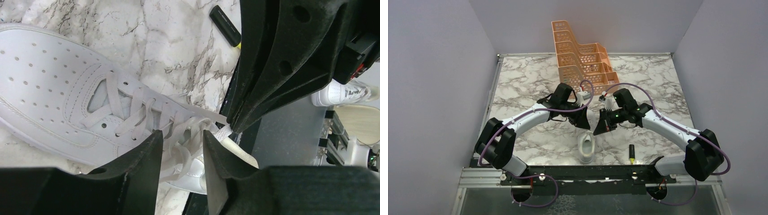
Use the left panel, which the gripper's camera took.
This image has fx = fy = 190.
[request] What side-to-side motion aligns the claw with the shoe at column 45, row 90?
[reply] 9.9 cm left
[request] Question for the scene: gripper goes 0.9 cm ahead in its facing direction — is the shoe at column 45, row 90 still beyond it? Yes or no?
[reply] yes
